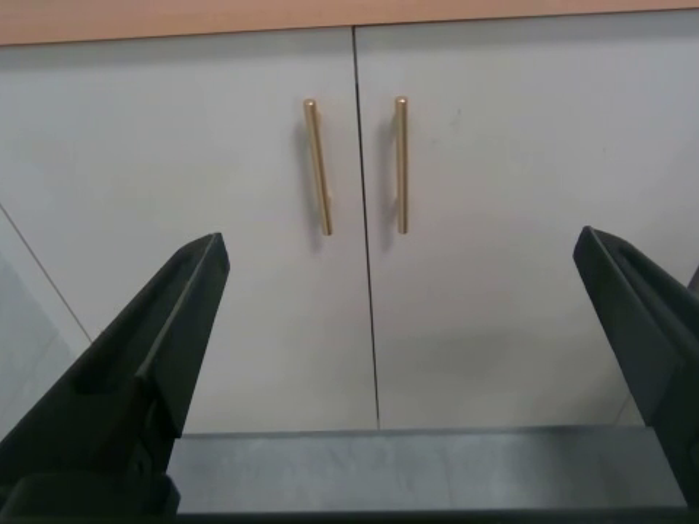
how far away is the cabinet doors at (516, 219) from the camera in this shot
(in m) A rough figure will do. 0.47
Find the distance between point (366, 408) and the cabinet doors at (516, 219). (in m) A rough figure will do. 0.38
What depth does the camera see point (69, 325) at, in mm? 591
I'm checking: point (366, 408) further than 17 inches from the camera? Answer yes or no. yes
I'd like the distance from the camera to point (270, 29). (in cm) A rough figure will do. 35
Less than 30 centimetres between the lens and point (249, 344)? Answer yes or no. no
